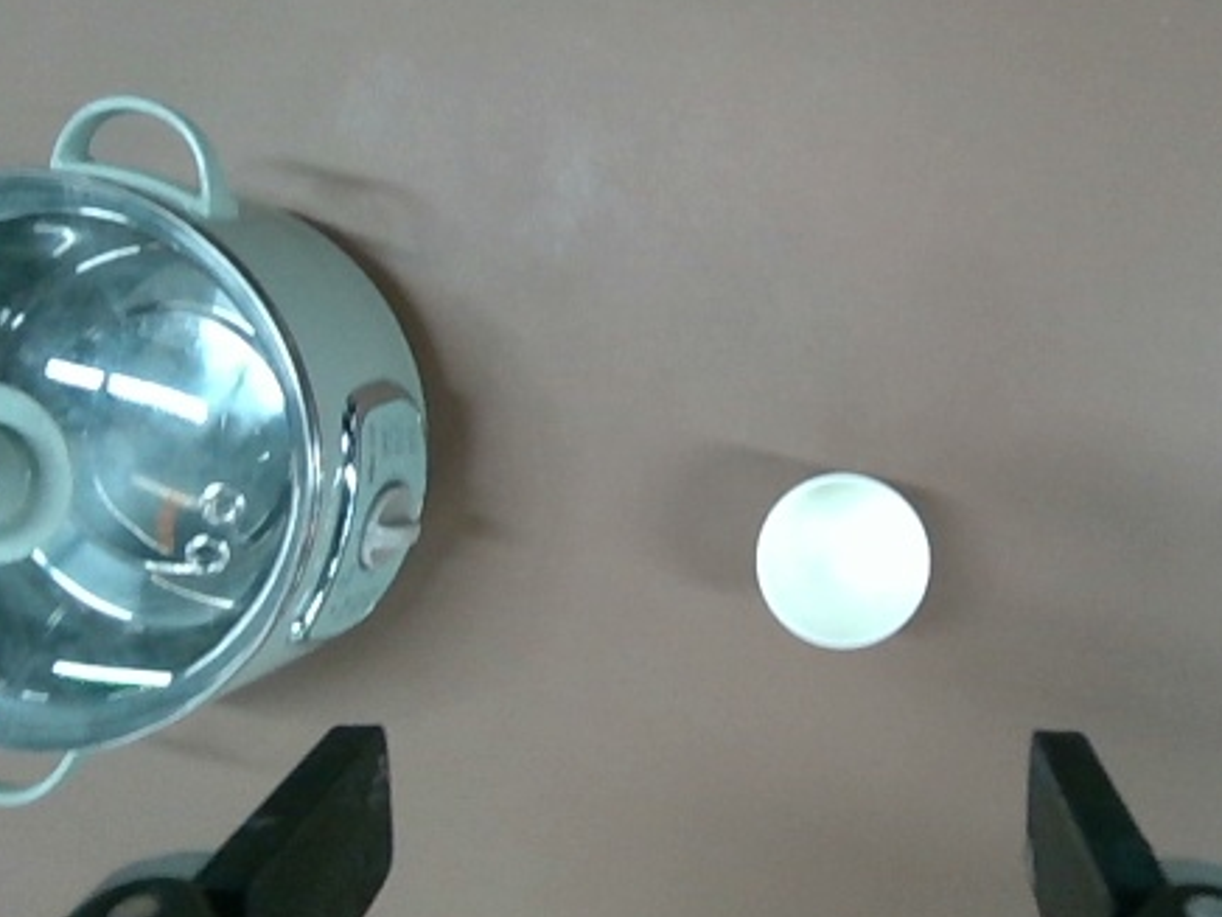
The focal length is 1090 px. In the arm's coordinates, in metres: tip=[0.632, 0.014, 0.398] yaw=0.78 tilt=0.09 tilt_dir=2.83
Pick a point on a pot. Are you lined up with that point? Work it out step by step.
Pot: pixel (147, 408)
Spot straight below the gripper: (787, 512)
Gap right in the image ≈ -0.299 m
Gap up in the image ≈ 0.053 m
Image right, in the arm's axes = (cos(yaw), sin(yaw)) = (cos(0.78), sin(0.78)) = (0.711, 0.703)
Image up, in the arm's axes = (-sin(yaw), cos(yaw)) = (-0.703, 0.711)
Move = gap right × image right + gap up × image up = -0.299 × (0.711, 0.703) + 0.053 × (-0.703, 0.711) = (-0.250, -0.173) m
Target = tip + move = (0.632, 0.014) + (-0.250, -0.173) = (0.382, -0.159) m
Distance to move = √((-0.250)² + (-0.173)²) = 0.304 m
Lined up (within 0.02 m)? 0.304 ≥ 0.02, so no
